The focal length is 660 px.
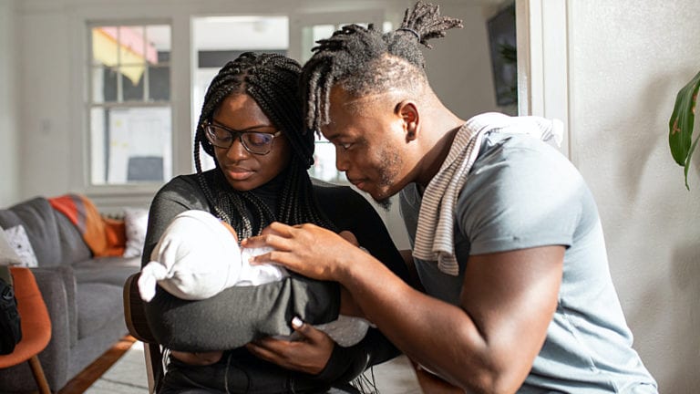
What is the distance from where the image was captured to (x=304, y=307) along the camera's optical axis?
1.02 metres

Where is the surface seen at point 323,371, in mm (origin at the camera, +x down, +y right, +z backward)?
(300, -46, -1132)

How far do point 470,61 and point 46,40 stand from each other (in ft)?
17.2

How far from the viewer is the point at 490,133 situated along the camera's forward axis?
111cm

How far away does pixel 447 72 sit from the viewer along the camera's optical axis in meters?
2.21

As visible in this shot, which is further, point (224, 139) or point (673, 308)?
point (673, 308)

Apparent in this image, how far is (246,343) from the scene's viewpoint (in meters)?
1.02

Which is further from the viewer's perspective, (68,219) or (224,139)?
(68,219)

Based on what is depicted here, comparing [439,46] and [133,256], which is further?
[133,256]

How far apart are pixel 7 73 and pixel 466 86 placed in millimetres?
5098

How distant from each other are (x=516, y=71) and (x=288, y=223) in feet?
3.36

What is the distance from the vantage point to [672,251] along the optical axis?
5.98 ft

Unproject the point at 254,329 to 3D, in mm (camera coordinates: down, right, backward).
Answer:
(203, -145, -1006)

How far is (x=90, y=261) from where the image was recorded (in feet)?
16.4

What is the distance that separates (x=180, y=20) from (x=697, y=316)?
5.32 metres

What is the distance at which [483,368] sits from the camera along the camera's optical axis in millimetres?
896

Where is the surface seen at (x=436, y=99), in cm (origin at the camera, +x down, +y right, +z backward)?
(-17, 15, -117)

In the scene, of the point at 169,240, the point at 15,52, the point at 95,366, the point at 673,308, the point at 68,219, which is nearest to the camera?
the point at 169,240

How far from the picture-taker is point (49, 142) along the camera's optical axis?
20.4 feet

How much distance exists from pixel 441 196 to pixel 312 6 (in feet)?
17.0

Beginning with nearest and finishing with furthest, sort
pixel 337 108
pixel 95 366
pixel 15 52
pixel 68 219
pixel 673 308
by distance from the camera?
pixel 337 108
pixel 673 308
pixel 95 366
pixel 68 219
pixel 15 52

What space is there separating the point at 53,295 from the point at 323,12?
12.5 ft

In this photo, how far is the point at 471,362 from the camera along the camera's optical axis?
896 millimetres
